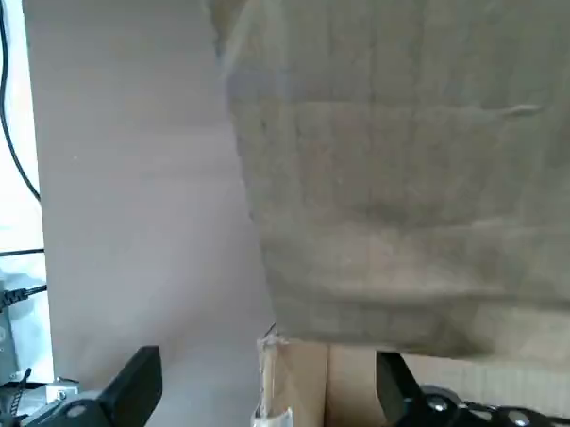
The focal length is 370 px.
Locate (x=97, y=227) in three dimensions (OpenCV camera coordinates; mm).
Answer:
(-198, 15, 387)

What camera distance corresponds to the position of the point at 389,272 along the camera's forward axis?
0.11 metres

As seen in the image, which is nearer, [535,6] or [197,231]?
[535,6]

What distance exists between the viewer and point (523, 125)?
0.08 meters

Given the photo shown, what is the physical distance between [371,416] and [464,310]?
9.54 inches

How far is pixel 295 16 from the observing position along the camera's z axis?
0.08 meters

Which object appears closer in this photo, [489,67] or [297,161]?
[489,67]

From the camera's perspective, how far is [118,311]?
38.6 centimetres

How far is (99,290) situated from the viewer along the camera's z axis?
0.39 meters

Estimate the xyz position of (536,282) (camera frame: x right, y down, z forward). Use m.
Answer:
(0.072, 0.020, 0.102)

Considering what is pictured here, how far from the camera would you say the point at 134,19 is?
36.7 centimetres

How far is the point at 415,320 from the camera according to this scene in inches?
4.60

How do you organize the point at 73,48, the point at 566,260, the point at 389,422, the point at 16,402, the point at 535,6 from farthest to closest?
1. the point at 16,402
2. the point at 73,48
3. the point at 389,422
4. the point at 566,260
5. the point at 535,6

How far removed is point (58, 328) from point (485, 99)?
0.47 m

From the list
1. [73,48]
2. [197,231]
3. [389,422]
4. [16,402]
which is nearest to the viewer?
[389,422]

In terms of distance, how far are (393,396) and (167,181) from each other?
1.010 ft

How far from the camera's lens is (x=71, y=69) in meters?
0.39

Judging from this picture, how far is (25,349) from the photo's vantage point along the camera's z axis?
1.387ft

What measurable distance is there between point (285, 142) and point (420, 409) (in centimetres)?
7.7

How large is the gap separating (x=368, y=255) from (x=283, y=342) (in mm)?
50

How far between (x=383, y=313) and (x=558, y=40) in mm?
84

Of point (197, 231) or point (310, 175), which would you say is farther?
point (197, 231)

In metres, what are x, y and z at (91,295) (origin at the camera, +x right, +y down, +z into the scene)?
(-0.208, 0.088, 0.393)
